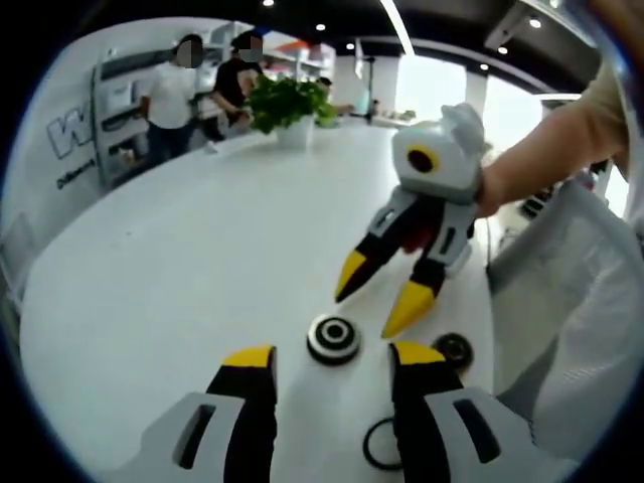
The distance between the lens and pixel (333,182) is 45 cm.
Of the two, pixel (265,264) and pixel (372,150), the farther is pixel (372,150).
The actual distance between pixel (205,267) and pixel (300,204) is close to 19 cm.
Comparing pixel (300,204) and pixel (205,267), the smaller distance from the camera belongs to pixel (205,267).
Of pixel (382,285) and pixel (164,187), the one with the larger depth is pixel (164,187).
